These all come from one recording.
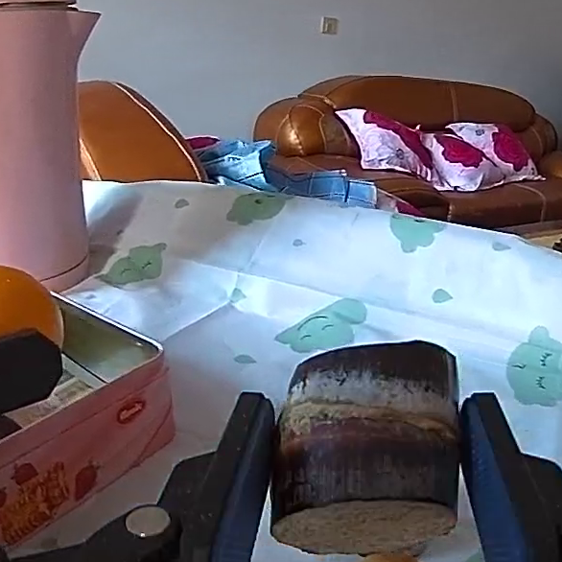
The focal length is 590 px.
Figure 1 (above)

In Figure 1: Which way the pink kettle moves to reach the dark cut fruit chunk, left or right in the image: right.
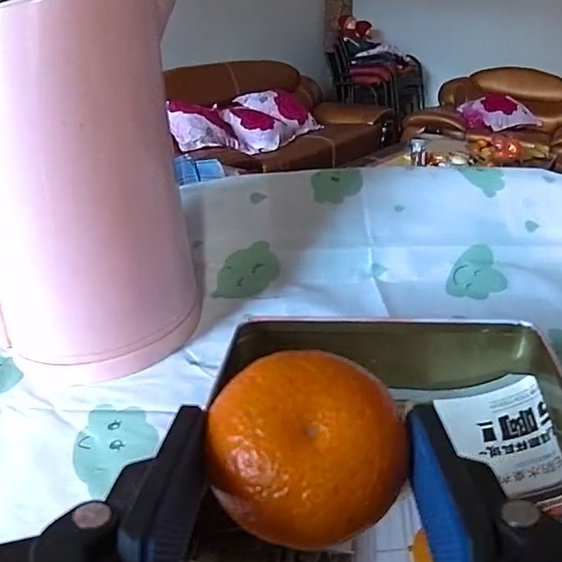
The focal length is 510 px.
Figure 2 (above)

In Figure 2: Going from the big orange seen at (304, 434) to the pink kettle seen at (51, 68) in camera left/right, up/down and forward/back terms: 0.124 m left, 0.138 m up and 0.108 m forward.
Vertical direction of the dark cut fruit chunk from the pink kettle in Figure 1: down
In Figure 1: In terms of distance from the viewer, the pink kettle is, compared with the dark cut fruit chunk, farther.
